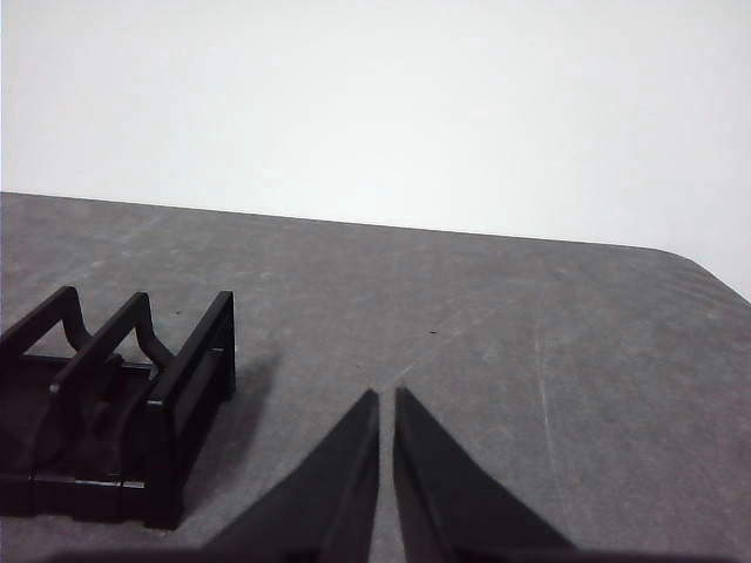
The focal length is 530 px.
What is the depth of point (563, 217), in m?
0.731
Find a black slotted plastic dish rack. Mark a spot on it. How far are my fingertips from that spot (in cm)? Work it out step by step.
Where the fingertips would meet: at (389, 406), depth ~ 12.3 cm
Black slotted plastic dish rack: at (115, 463), depth ~ 26.9 cm
Forward = object depth - fingertip depth = 26.9 - 12.3 = 14.6 cm
Right of the fingertips ~ -13.7 cm
Down from the fingertips ~ 6.3 cm
Distance = sqrt(forward**2 + right**2 + down**2) = sqrt(14.6**2 + (-13.7)**2 + 6.3**2) = 21.0 cm
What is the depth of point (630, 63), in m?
0.651
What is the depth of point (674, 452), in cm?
35.8
